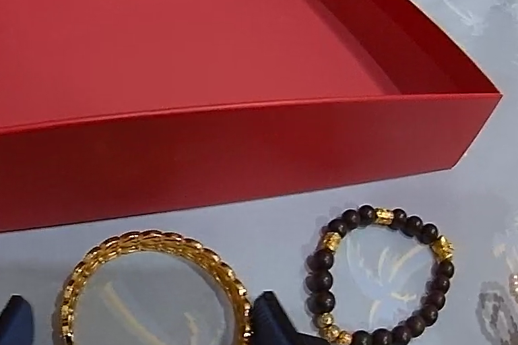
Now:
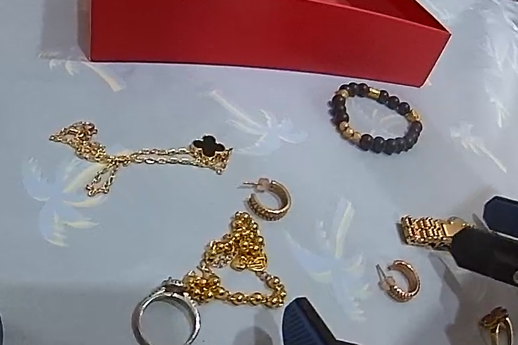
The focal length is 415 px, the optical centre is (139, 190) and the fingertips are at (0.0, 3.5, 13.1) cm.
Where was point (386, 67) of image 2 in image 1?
[407, 157]
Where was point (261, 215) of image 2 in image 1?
out of view
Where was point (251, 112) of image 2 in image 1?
[167, 325]
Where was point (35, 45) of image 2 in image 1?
out of view
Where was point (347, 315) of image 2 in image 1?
out of view
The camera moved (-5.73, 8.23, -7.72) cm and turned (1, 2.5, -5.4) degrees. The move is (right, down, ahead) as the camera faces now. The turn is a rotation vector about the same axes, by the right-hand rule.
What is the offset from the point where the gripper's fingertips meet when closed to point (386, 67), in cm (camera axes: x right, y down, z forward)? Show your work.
Same point in image 1: (407, 157)
Lens distortion: too large to triangulate
Depth ≈ 23.4 cm
Right of the camera ≈ 16.6 cm
Down from the camera ≈ -8.3 cm
Offset = (right, down, depth) - fingertips = (16.6, -8.3, 23.4) - (0.0, 3.5, 13.1) = (16.6, -11.8, 10.3) cm
Would closing now pinch that exact spot? no
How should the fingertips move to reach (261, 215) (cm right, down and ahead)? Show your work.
Same point in image 1: out of view, so can't triangulate
Depth ≈ 15.7 cm
Right of the camera ≈ 4.8 cm
Down from the camera ≈ 1.0 cm
Offset = (right, down, depth) - fingertips = (4.8, 1.0, 15.7) - (0.0, 3.5, 13.1) = (4.8, -2.5, 2.6) cm
Would closing now pinch that exact spot? no
